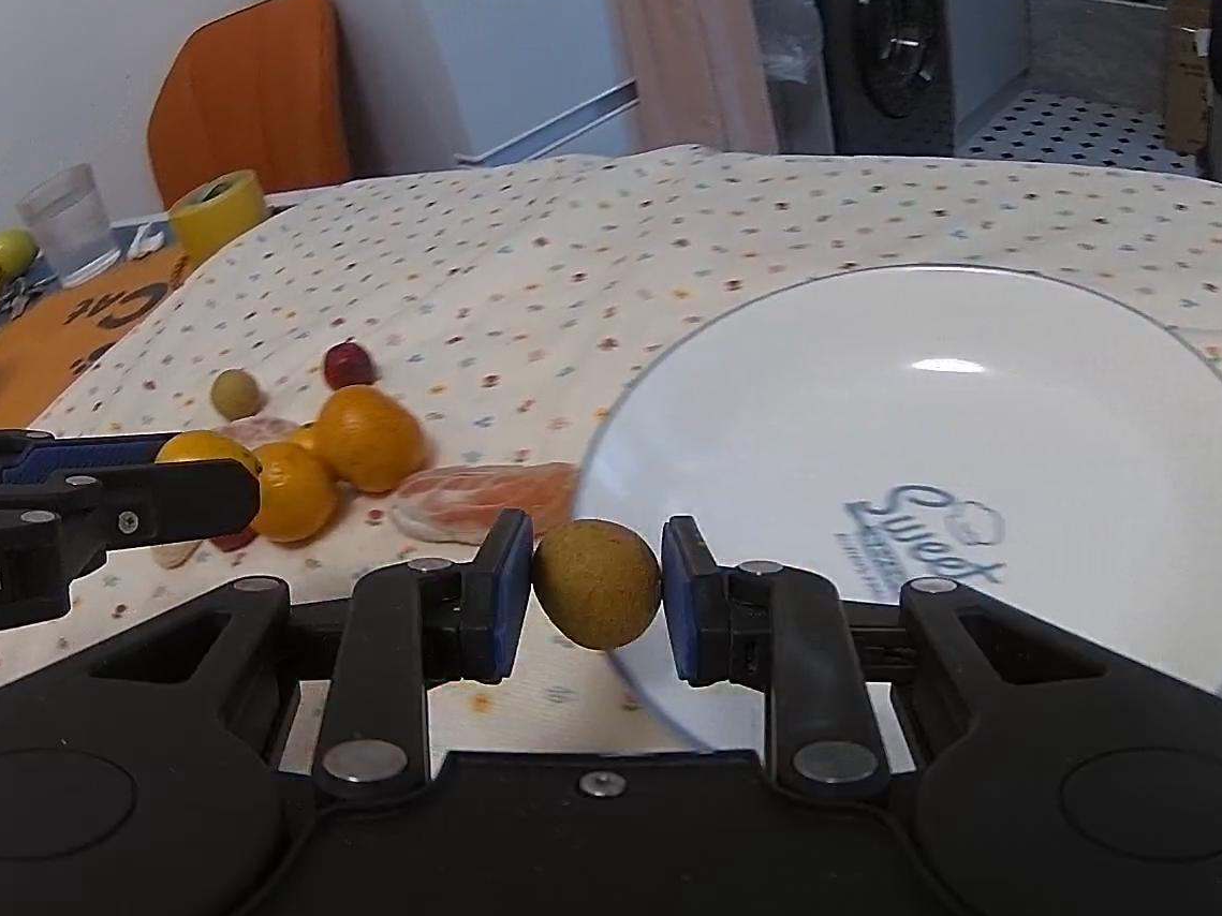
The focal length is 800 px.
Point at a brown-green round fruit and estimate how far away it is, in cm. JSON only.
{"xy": [593, 572], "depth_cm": 12.4}
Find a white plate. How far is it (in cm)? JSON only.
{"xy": [1017, 437], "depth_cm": 24.0}
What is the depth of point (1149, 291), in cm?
29.5
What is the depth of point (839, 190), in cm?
43.9
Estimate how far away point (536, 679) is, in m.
0.220
